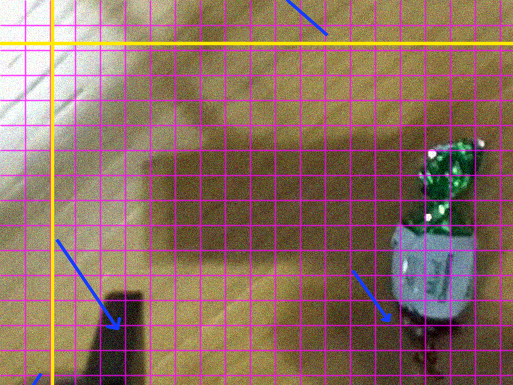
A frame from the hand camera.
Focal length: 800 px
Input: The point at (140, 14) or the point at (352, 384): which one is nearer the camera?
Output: the point at (140, 14)
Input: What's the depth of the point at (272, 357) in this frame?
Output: 0.22 meters
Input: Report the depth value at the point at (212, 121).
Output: 0.20 meters
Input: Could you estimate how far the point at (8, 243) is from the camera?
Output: 0.20 meters
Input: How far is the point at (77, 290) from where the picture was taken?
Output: 0.21 meters
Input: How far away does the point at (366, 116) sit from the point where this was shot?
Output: 0.20 meters
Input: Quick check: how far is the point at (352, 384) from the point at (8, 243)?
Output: 0.10 meters
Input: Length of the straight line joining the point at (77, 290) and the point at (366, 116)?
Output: 0.09 meters
